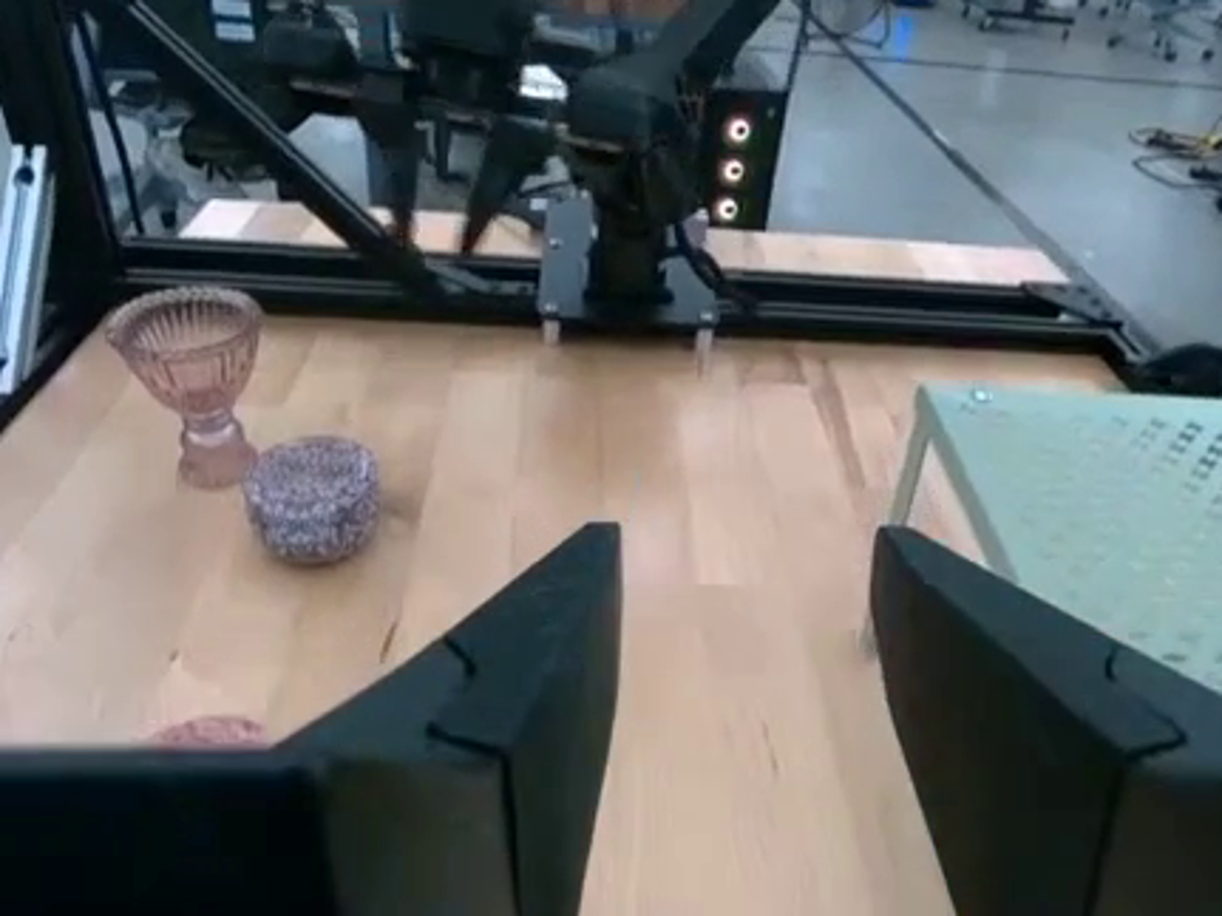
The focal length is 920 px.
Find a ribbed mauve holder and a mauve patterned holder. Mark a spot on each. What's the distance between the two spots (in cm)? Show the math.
Ribbed mauve holder: pixel (180, 330), depth: about 46.2 cm
Mauve patterned holder: pixel (313, 483), depth: about 43.3 cm
Offset across the image: about 10.9 cm
Depth offset = 46.2 - 43.3 = 2.9 cm
Total distance = sqrt(offset across the image^2 + depth offset^2) = sqrt(10.9^2 + 2.9^2) = 11.3 cm
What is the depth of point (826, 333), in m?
0.678
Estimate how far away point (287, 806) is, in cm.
3.4
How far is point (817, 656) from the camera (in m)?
0.429
